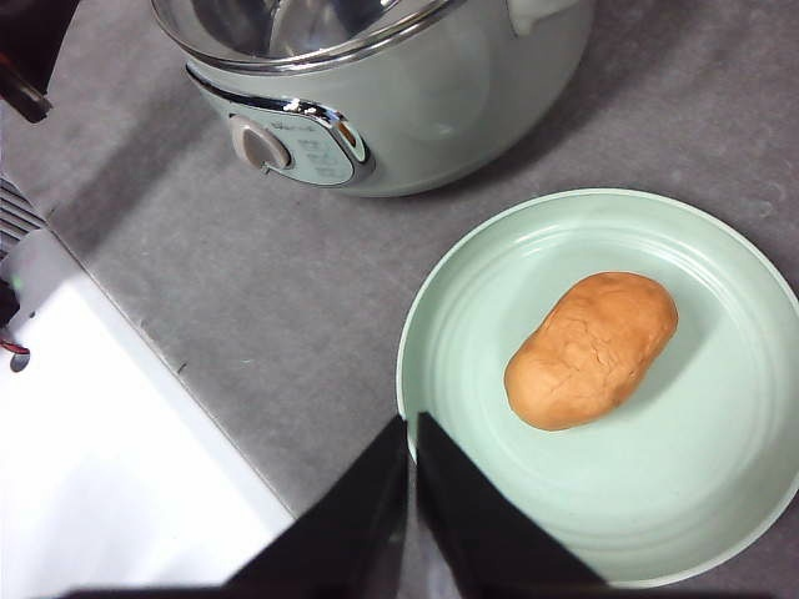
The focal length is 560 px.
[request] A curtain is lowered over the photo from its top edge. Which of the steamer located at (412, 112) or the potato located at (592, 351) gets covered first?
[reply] the steamer
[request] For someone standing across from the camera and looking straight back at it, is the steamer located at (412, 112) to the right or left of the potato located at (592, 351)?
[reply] right
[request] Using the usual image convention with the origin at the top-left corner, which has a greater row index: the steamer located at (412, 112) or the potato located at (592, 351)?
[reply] the potato
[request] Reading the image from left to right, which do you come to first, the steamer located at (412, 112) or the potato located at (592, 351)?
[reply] the steamer
